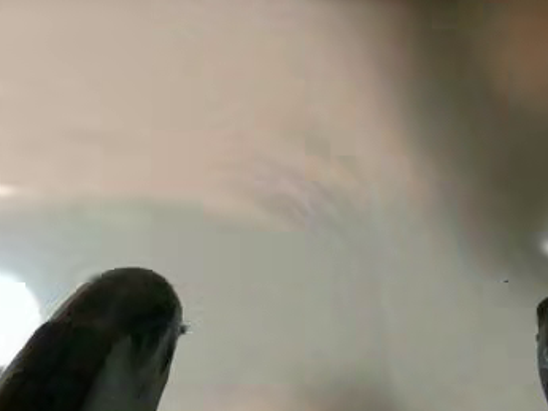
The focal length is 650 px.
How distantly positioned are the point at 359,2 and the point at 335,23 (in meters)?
0.04

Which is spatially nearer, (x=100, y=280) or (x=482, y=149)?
(x=100, y=280)

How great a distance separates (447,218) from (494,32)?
0.26 metres

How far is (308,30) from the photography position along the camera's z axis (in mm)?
839

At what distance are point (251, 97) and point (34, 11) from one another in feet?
0.99

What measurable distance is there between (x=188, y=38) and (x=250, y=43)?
0.08m

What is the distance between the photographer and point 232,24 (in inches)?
32.91

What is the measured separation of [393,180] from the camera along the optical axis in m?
0.81

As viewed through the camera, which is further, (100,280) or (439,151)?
(439,151)

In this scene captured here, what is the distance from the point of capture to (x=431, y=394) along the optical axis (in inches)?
30.55

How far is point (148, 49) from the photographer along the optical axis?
2.727 ft

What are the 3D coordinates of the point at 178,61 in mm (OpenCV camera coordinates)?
(-118, -180, 827)

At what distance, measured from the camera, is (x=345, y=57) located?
83.7cm

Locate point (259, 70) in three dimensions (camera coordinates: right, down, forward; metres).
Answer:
(-0.017, -0.169, 0.824)

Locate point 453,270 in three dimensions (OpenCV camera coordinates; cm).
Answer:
(22.9, 8.3, 80.3)

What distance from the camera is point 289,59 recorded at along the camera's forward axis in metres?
0.83

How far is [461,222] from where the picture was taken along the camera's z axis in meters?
0.81

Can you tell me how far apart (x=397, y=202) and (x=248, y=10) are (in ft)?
1.02

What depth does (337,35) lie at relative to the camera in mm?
841

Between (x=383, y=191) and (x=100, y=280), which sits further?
(x=383, y=191)

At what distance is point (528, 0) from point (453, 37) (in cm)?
12.1
